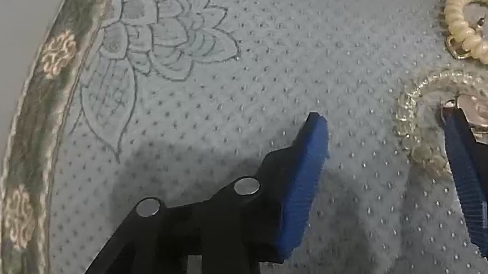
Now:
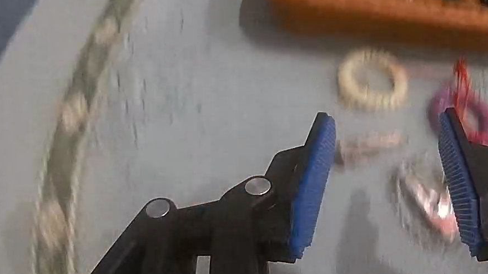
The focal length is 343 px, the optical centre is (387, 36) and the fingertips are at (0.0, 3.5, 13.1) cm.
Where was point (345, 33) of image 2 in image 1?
out of view
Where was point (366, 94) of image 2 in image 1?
[483, 38]
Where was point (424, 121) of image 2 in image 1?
out of view
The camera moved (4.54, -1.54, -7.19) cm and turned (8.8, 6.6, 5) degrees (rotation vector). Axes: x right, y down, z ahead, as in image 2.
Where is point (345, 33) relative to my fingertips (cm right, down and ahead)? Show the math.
In image 1: out of view, so can't triangulate
Depth by eye: about 28.2 cm
Right of the camera = (x - centre x) * depth / focal length = (345 - 387) * 28.2 / 343 = -3.5 cm
Down from the camera = (y - centre y) * depth / focal length = (33 - 36) * 28.2 / 343 = -0.2 cm
From the fingertips = (right, down, depth) - fingertips = (-3.5, -0.2, 28.2) - (0.0, 3.5, 13.1) = (-3.5, -3.7, 15.1) cm
Would the fingertips close on that exact spot? no
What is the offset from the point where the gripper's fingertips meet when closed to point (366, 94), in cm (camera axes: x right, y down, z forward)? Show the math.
In image 1: (483, 38)
Lens distortion: small
Corrected for the turn = (483, 38) rotated by (-8.8, -6.6, -5) degrees = (444, 84)
Shift in x = 444 - 366 = 78 px
Pixels from centre = 444 - 387 = 57 px
Depth = (focal length * move right - pixels from centre * move ahead) / shift = (343 * 4.54 - 57 * (-7.19)) / 78 = (1557.22 - (-409.83)) / 78 = 1967.05 / 78 = 25.2 cm
Right of the camera = (x - centre x) * depth / focal length = (366 - 387) * 25.2 / 343 = -1.5 cm
Down from the camera = (y - centre y) * depth / focal length = (94 - 36) * 25.2 / 343 = 4.3 cm
From the fingertips = (right, down, depth) - fingertips = (-1.5, 4.3, 25.2) - (0.0, 3.5, 13.1) = (-1.5, 0.8, 12.1) cm
Would the fingertips close on that exact spot? no
